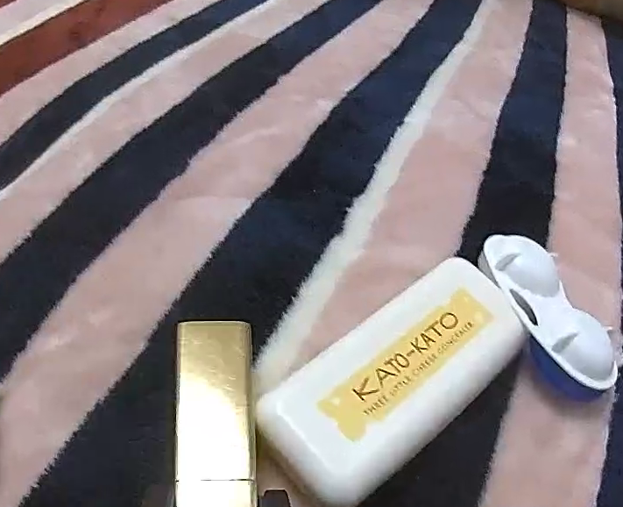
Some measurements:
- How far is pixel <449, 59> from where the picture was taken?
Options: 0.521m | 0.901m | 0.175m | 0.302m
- 0.302m
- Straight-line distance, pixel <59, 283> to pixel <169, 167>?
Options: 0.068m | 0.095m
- 0.068m
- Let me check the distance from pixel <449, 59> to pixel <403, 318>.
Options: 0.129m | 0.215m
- 0.215m
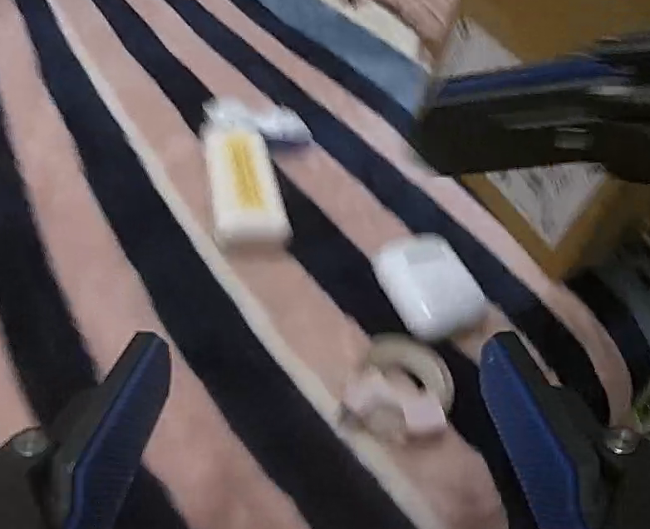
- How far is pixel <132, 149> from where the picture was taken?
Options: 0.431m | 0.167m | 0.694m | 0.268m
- 0.268m
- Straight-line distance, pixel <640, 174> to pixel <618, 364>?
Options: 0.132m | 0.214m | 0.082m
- 0.214m
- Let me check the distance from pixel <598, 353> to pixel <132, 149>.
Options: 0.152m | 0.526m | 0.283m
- 0.283m
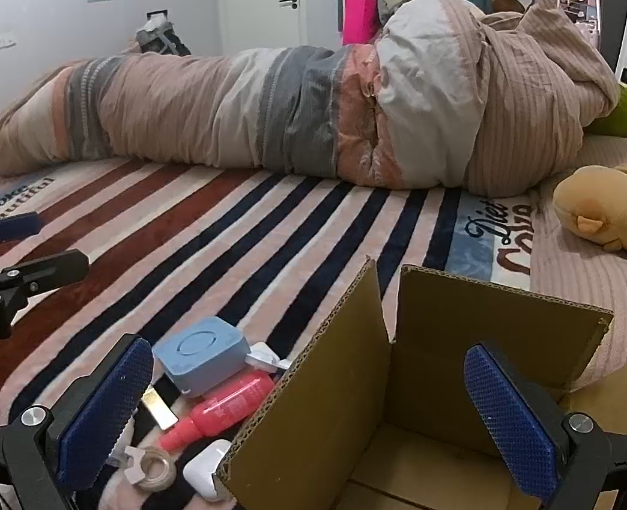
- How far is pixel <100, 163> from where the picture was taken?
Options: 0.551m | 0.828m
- 0.828m
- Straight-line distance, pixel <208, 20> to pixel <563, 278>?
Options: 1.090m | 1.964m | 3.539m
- 3.539m
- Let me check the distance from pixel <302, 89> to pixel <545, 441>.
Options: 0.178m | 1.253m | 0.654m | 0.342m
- 0.654m
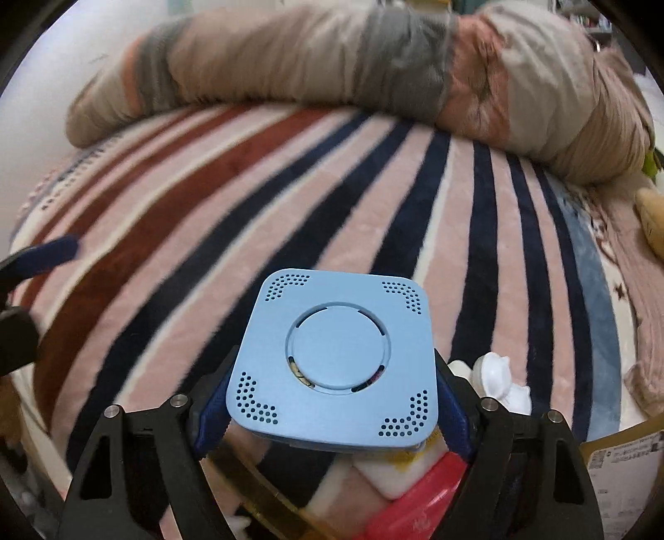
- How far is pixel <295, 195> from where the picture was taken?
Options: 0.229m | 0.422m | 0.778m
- 0.229m
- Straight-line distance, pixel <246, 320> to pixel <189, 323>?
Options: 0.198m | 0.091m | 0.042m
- 0.042m
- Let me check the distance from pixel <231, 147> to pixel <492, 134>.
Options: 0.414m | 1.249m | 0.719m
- 0.414m
